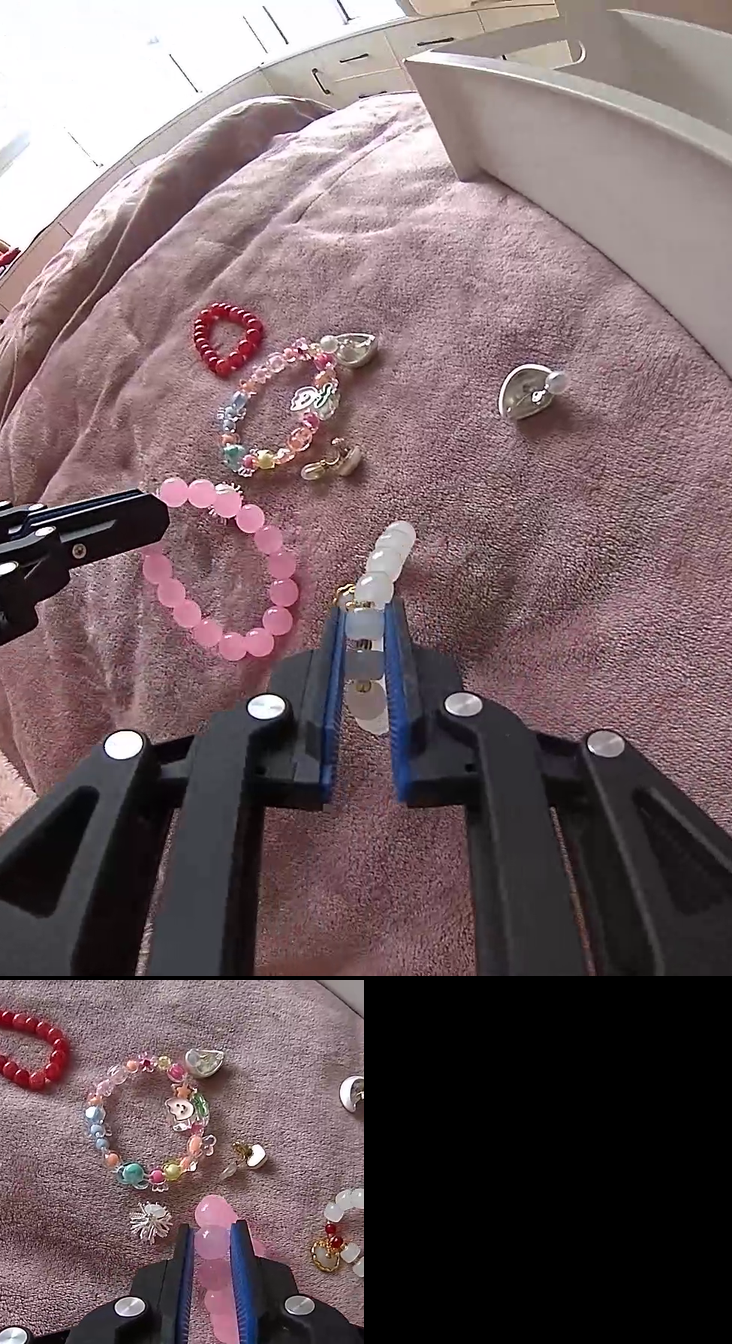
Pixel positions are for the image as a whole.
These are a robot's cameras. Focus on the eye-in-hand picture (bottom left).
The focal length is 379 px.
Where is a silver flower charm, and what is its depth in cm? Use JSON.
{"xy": [151, 1221], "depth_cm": 17.7}
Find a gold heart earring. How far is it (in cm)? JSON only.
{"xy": [251, 1156], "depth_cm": 20.5}
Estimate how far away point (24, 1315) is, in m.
0.142
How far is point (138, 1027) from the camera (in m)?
0.228
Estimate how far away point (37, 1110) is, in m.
0.192
